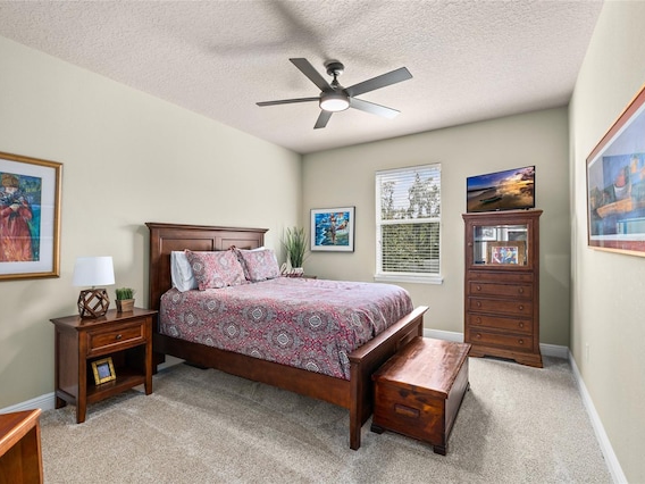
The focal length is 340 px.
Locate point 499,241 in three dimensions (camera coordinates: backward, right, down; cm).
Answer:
(-399, 202, -1)

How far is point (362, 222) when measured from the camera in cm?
530

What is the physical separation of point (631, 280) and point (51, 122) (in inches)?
159

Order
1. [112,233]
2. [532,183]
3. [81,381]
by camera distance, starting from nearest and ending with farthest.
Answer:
[81,381]
[112,233]
[532,183]

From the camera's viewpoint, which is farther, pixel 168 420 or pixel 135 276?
pixel 135 276

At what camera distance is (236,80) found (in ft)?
10.5

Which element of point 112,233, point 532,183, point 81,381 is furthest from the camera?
point 532,183

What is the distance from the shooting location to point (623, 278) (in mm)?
1860

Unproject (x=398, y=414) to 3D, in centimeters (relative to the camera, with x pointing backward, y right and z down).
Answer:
(-228, 49, 113)

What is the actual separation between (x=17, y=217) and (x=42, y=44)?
135 cm

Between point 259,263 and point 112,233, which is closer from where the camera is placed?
point 112,233

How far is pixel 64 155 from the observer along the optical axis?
2.83 meters

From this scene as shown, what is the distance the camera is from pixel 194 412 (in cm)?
262

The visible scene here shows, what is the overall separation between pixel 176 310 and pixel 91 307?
0.68 m

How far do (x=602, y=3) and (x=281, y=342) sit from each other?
3108mm

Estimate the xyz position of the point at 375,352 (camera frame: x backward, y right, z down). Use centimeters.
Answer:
(-243, 37, 78)

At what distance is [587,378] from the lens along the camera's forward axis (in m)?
2.78

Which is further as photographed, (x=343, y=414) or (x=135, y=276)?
(x=135, y=276)

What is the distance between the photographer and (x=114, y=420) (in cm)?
249

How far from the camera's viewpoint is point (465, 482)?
74.8 inches

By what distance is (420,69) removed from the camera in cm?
304

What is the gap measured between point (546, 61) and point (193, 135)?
11.7 ft

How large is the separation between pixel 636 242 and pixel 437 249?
10.4 ft
